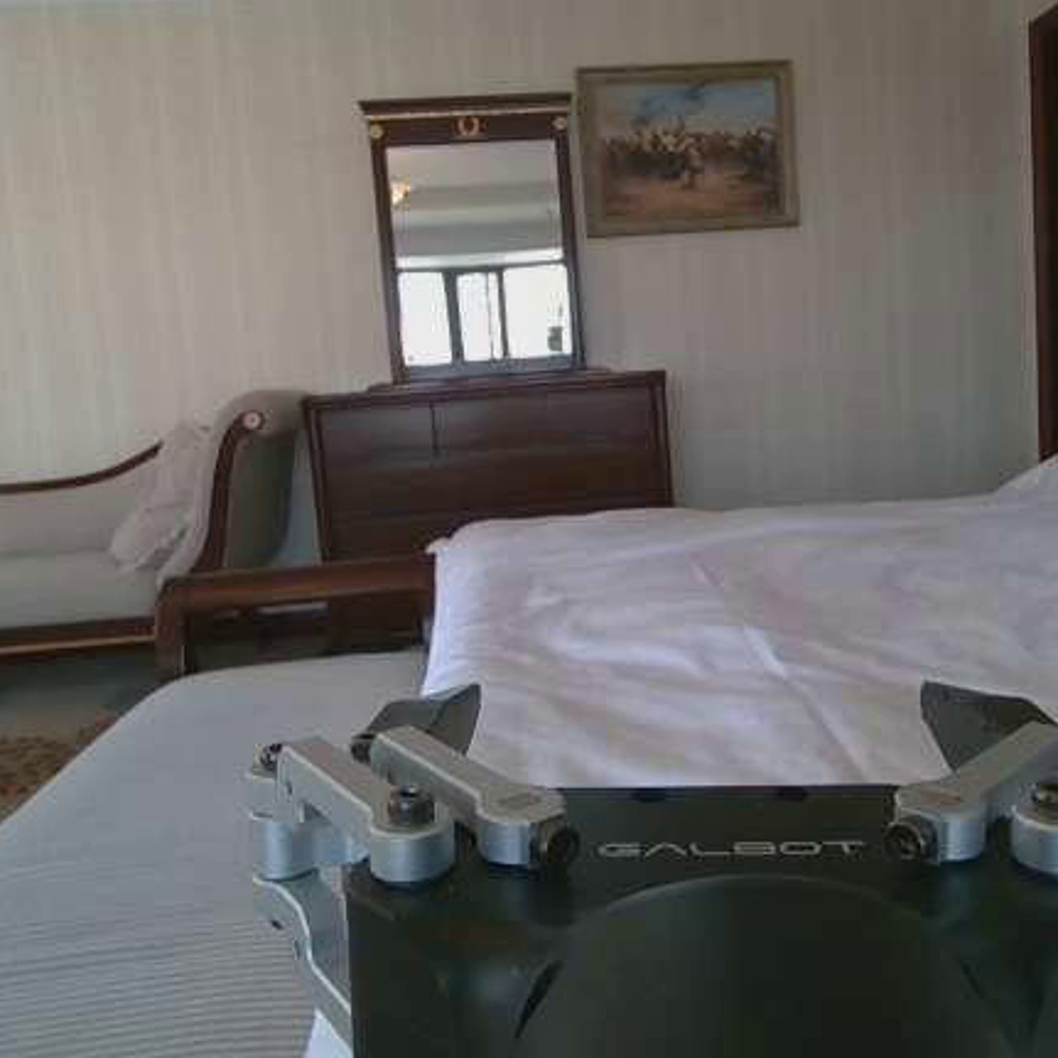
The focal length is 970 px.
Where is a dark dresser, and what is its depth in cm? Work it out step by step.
Pixel: (418, 457)
Endpoints: (315, 478), (666, 439)
Apparent size = sqrt((666 - 315)**2 + (478 - 439)**2) = 353 px
True size ~ 112.7 cm
Distance = focal length * true size / apparent size = 970 * 112.7 / 353 = 309.7 cm
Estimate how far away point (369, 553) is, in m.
3.085
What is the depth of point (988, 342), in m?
3.810
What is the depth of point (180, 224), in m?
3.383
